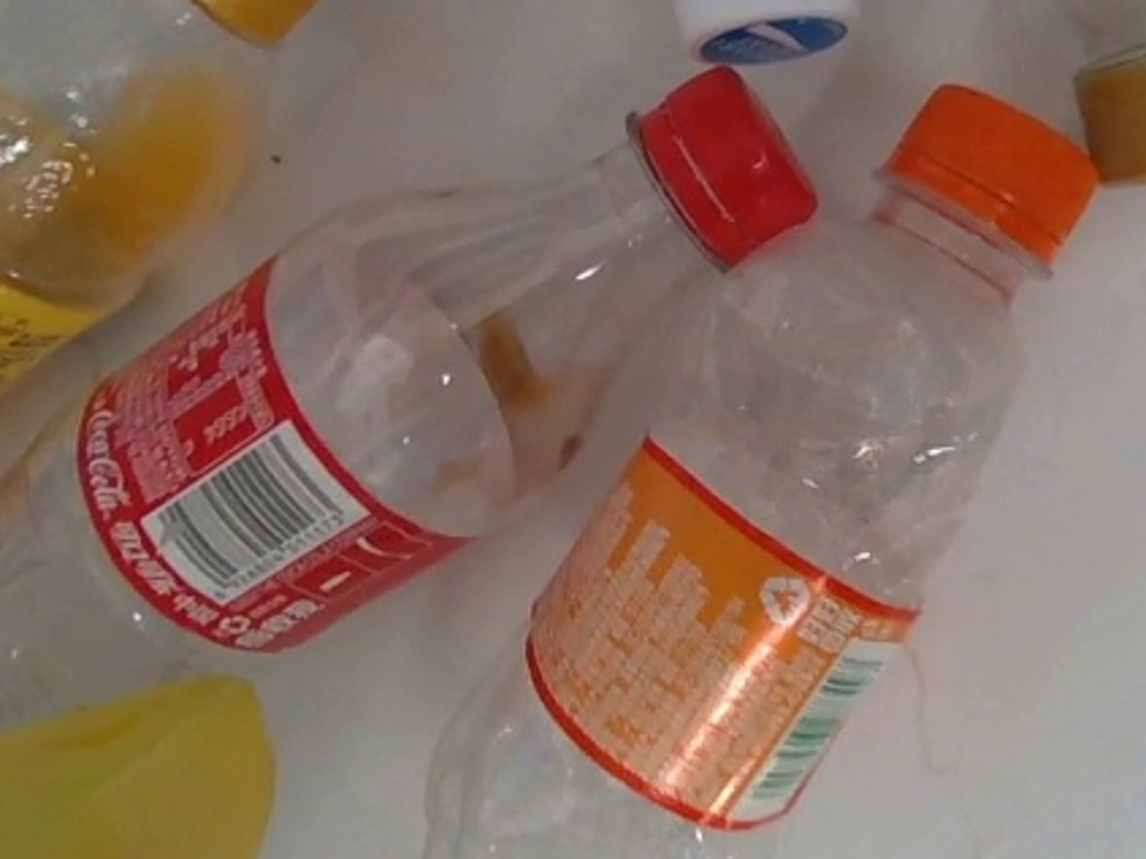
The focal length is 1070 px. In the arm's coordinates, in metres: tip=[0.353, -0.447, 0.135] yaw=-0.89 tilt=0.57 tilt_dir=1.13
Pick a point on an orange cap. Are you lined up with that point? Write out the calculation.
Orange cap: at (990, 172)
Where the gripper would land: (844, 606)
Gap right in the picture ≈ 0.021 m
Gap up in the picture ≈ 0.060 m
Picture right, in the arm's axes = (cos(yaw), sin(yaw)) = (cos(-0.89), sin(-0.89)) = (0.629, -0.777)
Picture up, in the arm's axes = (-sin(yaw), cos(yaw)) = (0.777, 0.629)
Move = gap right × picture right + gap up × picture up = 0.021 × (0.629, -0.777) + 0.060 × (0.777, 0.629) = (0.060, 0.021) m
Goal = tip + move = (0.353, -0.447) + (0.060, 0.021) = (0.413, -0.426) m
Length of the move = √(0.060² + 0.021²) = 0.064 m
Lined up (within 0.02 m)? 0.064 ≥ 0.02, so no
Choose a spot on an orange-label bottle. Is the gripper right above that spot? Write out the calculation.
Orange-label bottle: at (759, 592)
Where the gripper would land: (844, 606)
Gap right in the picture ≈ -0.012 m
Gap up in the picture ≈ 0.002 m
Picture right, in the arm's axes = (cos(yaw), sin(yaw)) = (cos(-0.89), sin(-0.89)) = (0.629, -0.777)
Picture up, in the arm's axes = (-sin(yaw), cos(yaw)) = (0.777, 0.629)
Move = gap right × picture right + gap up × picture up = -0.012 × (0.629, -0.777) + 0.002 × (0.777, 0.629) = (-0.006, 0.011) m
Goal = tip + move = (0.353, -0.447) + (-0.006, 0.011) = (0.347, -0.436) m
Length of the move = √((-0.006)² + 0.011²) = 0.013 m
Lined up (within 0.02 m)? 0.013 < 0.02, so yes
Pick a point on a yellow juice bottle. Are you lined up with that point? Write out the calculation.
Yellow juice bottle: at (17, 223)
Where the gripper would land: (844, 606)
Gap right in the picture ≈ -0.157 m
Gap up in the picture ≈ 0.063 m
Picture right, in the arm's axes = (cos(yaw), sin(yaw)) = (cos(-0.89), sin(-0.89)) = (0.629, -0.777)
Picture up, in the arm's axes = (-sin(yaw), cos(yaw)) = (0.777, 0.629)
Move = gap right × picture right + gap up × picture up = -0.157 × (0.629, -0.777) + 0.063 × (0.777, 0.629) = (-0.050, 0.162) m
Goal = tip + move = (0.353, -0.447) + (-0.050, 0.162) = (0.303, -0.285) m
Length of the move = √((-0.050)² + 0.162²) = 0.170 m
Lined up (within 0.02 m)? 0.170 ≥ 0.02, so no
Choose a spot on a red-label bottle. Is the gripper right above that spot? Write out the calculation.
Red-label bottle: at (285, 475)
Where the gripper would land: (844, 606)
Gap right in the picture ≈ -0.086 m
Gap up in the picture ≈ 0.017 m
Picture right, in the arm's axes = (cos(yaw), sin(yaw)) = (cos(-0.89), sin(-0.89)) = (0.629, -0.777)
Picture up, in the arm's axes = (-sin(yaw), cos(yaw)) = (0.777, 0.629)
Move = gap right × picture right + gap up × picture up = -0.086 × (0.629, -0.777) + 0.017 × (0.777, 0.629) = (-0.041, 0.078) m
Goal = tip + move = (0.353, -0.447) + (-0.041, 0.078) = (0.312, -0.369) m
Length of the move = √((-0.041)² + 0.078²) = 0.088 m
Lined up (within 0.02 m)? 0.088 ≥ 0.02, so no
